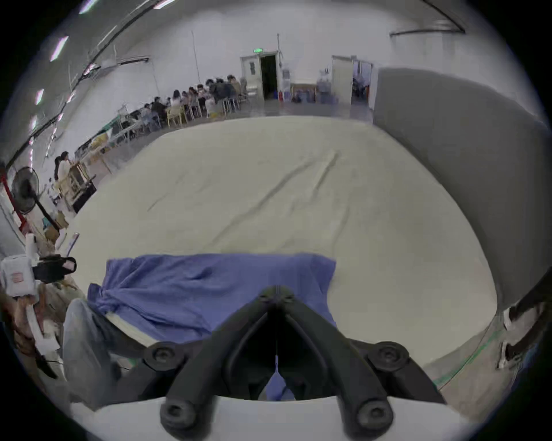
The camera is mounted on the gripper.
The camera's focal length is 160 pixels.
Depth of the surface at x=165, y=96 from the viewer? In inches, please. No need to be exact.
It's roughly 204 inches from the lens.
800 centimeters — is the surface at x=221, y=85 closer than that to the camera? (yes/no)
Yes
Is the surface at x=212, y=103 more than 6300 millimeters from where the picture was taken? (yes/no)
No
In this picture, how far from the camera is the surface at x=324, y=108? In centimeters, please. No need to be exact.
506 centimeters, roughly.
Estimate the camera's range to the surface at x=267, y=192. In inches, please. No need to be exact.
It's roughly 18 inches from the lens.
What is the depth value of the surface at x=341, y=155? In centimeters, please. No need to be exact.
Maybe 64 centimeters.
